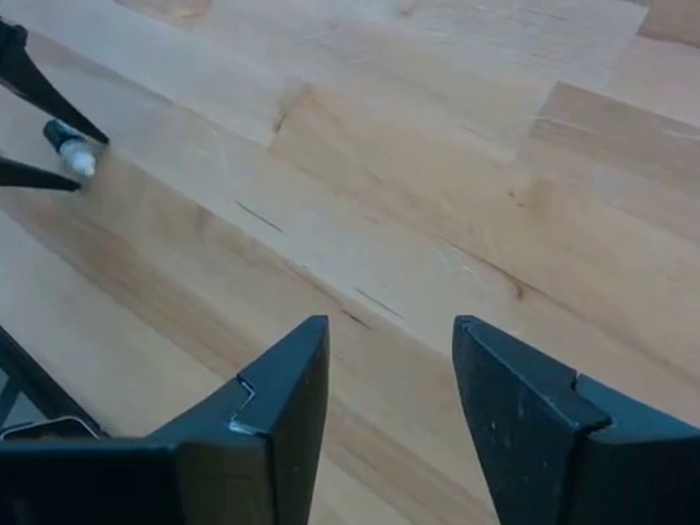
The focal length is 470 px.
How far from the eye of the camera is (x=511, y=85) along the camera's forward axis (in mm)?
222

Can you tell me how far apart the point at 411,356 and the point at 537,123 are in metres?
0.121

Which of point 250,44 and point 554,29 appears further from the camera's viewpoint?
point 250,44

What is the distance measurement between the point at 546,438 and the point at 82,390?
295mm

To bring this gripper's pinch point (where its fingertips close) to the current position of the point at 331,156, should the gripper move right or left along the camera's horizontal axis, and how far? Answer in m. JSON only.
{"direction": "left", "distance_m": 0.022}

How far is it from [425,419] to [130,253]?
0.199 meters

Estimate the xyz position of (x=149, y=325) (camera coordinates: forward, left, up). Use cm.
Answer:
(27.7, 11.6, -3.7)

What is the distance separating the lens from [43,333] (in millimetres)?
308

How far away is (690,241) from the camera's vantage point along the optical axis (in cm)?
18.6

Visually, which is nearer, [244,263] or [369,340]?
[369,340]

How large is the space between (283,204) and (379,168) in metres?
0.056

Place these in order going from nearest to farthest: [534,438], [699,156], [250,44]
[534,438] < [699,156] < [250,44]

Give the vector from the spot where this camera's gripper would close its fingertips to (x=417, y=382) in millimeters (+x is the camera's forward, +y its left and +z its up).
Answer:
(107, -19, -36)

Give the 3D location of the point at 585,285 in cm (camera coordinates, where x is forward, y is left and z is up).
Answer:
(19.7, -9.8, -0.9)

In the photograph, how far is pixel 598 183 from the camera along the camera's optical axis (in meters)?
0.201

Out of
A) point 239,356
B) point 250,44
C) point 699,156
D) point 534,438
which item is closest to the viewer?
point 534,438

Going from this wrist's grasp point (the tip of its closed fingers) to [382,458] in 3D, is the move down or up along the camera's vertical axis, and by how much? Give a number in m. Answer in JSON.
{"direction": "down", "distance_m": 0.071}

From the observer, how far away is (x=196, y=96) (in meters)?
0.291

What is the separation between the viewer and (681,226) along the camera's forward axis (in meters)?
0.188

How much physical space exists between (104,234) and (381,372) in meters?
0.200

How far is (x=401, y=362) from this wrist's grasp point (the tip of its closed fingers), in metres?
0.115

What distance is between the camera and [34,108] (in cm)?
34.8

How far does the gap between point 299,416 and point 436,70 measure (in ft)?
0.684

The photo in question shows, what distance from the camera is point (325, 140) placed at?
253 millimetres

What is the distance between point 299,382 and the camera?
0.073 meters

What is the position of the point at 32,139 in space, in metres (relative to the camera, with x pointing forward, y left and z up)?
(0.343, 0.228, 0.089)

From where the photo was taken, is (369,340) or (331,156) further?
(331,156)
